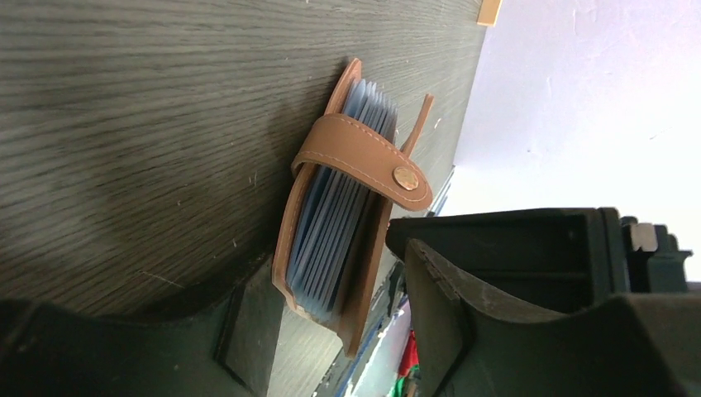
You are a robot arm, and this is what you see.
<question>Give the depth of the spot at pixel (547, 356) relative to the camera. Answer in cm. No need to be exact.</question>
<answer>5cm</answer>
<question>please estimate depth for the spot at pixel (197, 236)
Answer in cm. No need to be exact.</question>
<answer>10cm</answer>
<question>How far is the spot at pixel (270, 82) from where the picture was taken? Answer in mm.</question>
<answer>116mm</answer>
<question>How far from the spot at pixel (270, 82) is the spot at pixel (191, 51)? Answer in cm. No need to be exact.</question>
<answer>3cm</answer>
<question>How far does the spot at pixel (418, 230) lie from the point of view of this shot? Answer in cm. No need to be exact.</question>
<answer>16cm</answer>
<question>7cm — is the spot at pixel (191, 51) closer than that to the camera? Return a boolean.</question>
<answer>false</answer>
